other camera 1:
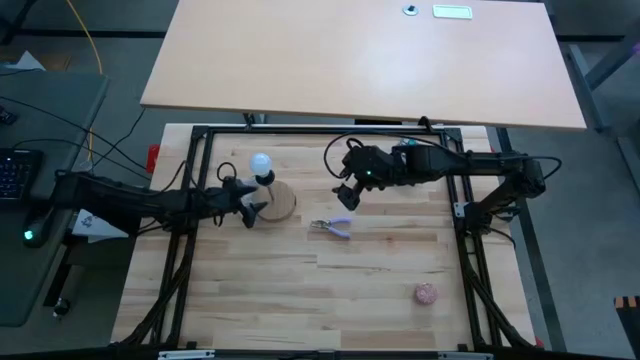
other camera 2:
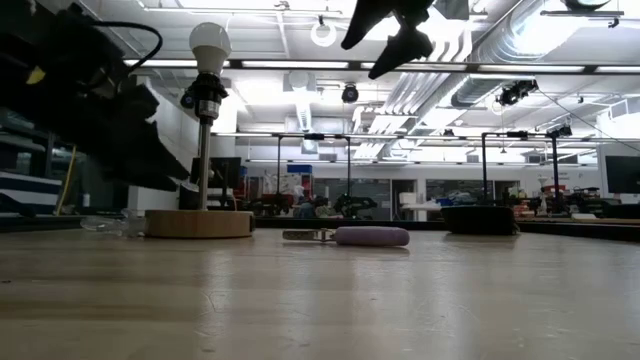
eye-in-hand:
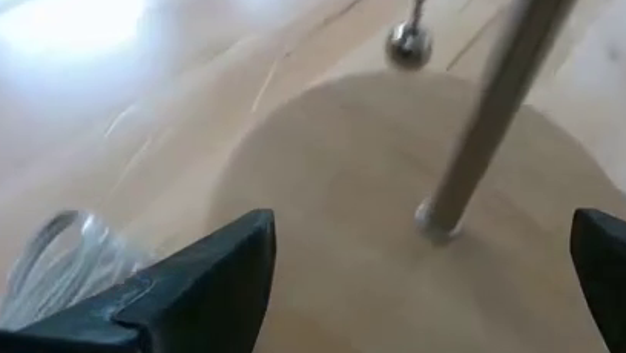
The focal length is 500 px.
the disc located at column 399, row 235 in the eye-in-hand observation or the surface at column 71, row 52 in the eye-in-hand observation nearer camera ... the disc located at column 399, row 235 in the eye-in-hand observation
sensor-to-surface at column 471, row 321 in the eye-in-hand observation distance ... 6.8 in
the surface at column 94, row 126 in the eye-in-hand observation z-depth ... 8.6 in
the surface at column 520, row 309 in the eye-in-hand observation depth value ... 6.9 in
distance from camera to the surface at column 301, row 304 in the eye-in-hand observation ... 6.9 in
